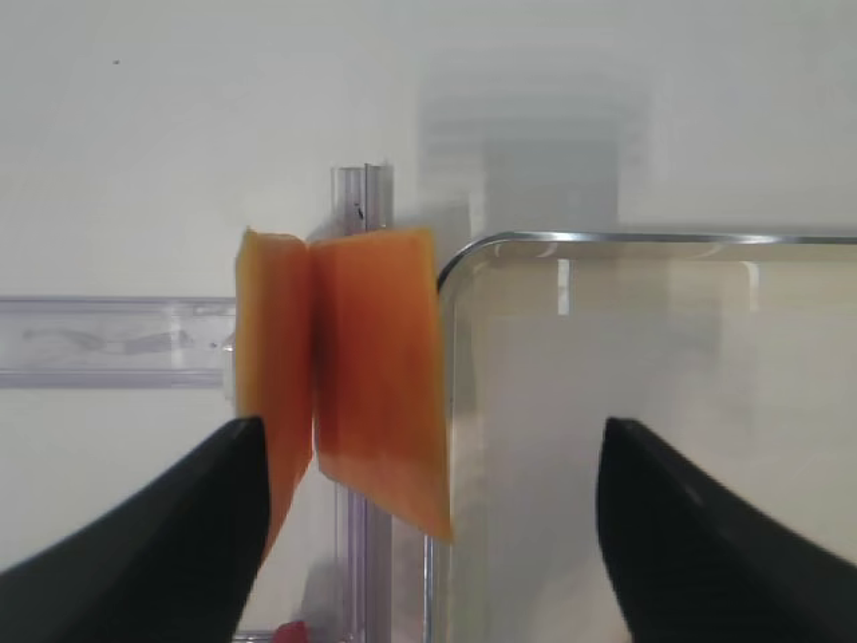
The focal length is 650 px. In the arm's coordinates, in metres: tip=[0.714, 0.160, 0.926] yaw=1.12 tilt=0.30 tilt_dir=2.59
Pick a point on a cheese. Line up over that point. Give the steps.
Cheese: at (350, 362)
Where the gripper would land: (426, 387)
Error right in the picture ≈ -0.022 m
Error up in the picture ≈ 0.000 m
Picture right, in the arm's axes = (cos(yaw), sin(yaw)) = (cos(1.12), sin(1.12)) = (0.436, 0.900)
Picture up, in the arm's axes = (-sin(yaw), cos(yaw)) = (-0.900, 0.436)
Move = error right × picture right + error up × picture up = -0.022 × (0.436, 0.900) + 0.000 × (-0.900, 0.436) = (-0.010, -0.020) m
Goal = tip + move = (0.714, 0.160) + (-0.010, -0.020) = (0.704, 0.140) m
Length of the move = √((-0.010)² + (-0.020)²) = 0.022 m
Lined up before the move (within 0.02 m)? 0.022 ≥ 0.02, so no
